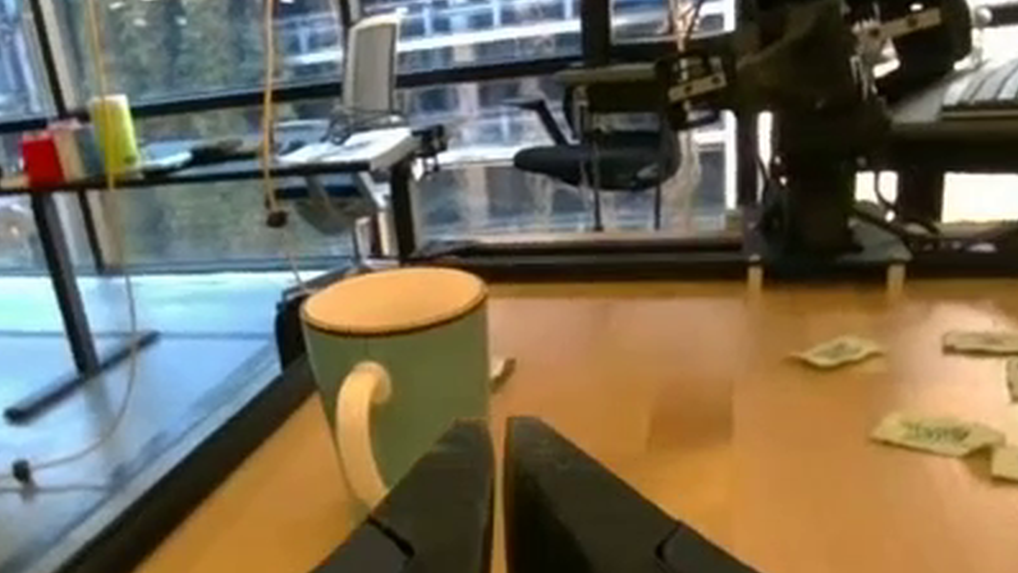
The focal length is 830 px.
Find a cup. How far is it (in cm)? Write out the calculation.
Position in the image: (395, 321)
Opposite edges: (322, 401), (486, 360)
Size in the image = √((486 − 322)² + (401 − 360)²) = 169 px
Physical size ≈ 8.4 cm
Depth = focal length × physical size / size in the image = 830 × 8.4 / 169 = 41.3 cm
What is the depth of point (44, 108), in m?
3.991
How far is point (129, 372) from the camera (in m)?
3.077
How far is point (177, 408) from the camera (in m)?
2.736
